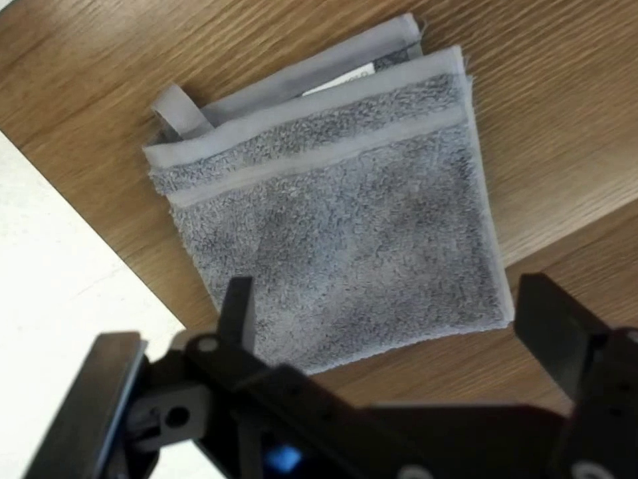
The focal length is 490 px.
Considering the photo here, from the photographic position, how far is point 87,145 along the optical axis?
27.5cm

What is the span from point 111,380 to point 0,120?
0.773ft

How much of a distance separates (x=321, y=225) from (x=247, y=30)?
109 millimetres

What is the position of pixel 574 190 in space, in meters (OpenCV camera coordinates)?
(0.153, -0.029, 0.296)

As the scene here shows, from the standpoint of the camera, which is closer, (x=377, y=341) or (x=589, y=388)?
(x=589, y=388)

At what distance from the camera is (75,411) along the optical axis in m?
0.089

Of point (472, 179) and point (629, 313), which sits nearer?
point (472, 179)

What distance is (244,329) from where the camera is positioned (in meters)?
0.126

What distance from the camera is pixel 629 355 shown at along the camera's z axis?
0.111m

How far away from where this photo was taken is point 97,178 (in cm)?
28.4

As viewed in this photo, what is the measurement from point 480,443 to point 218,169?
7.97 inches

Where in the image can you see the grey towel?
(332,226)

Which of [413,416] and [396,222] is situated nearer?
[413,416]

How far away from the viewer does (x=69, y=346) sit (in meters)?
1.241

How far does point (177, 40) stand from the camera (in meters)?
0.254

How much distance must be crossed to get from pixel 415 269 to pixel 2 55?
248mm

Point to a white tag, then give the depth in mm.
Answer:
[339, 80], 257 mm

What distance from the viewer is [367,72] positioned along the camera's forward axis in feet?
0.826

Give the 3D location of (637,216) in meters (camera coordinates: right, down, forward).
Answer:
(0.194, -0.014, 0.304)
